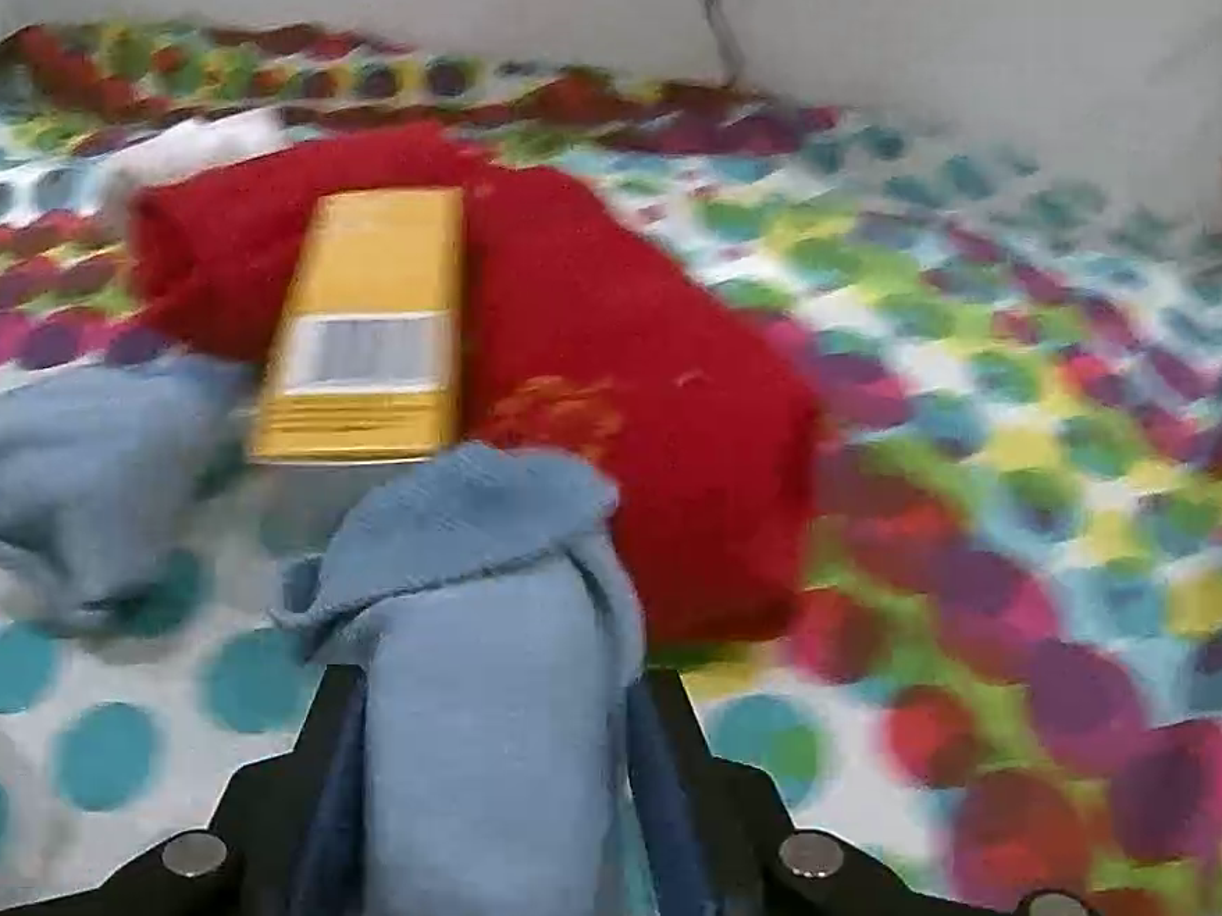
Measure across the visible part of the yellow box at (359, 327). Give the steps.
Actual span ~ 3.3 cm
Edge pixels: (281, 325), (456, 330)
Apparent span = sqrt((456 - 281)**2 + (330 - 325)**2) = 175 px
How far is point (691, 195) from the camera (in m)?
0.278
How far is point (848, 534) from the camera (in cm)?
17.9
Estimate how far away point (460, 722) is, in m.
0.105
